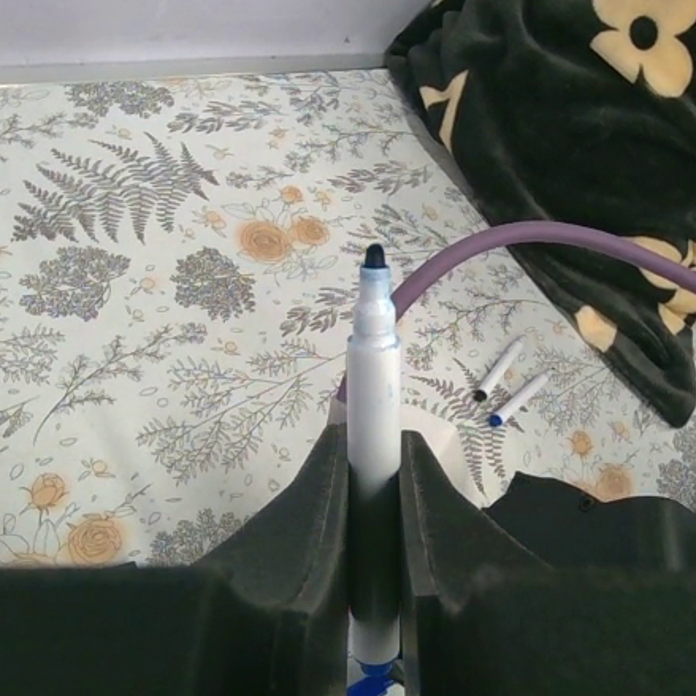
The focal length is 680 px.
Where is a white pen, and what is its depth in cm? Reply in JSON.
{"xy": [374, 344], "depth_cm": 10.7}
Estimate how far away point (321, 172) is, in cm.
58.4
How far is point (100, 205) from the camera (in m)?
0.49
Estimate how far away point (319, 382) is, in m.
0.48
